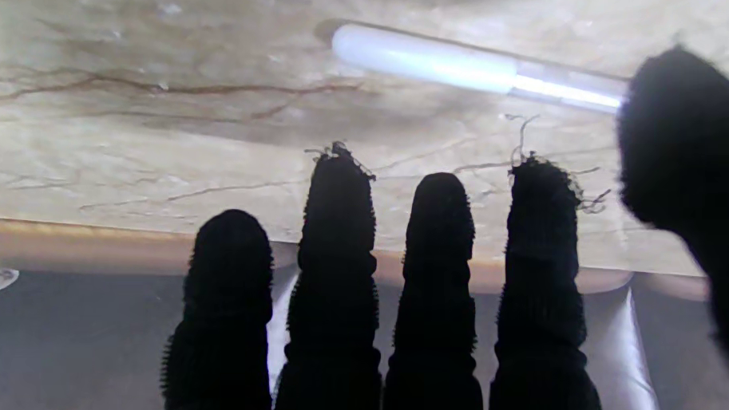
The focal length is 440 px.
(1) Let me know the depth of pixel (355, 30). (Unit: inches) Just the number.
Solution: 4.7
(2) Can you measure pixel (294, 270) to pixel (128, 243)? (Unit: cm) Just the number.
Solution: 13.6
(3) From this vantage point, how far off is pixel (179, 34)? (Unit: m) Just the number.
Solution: 0.128
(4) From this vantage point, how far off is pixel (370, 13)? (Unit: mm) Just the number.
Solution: 115
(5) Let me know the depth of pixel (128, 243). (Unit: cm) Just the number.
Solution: 37.3
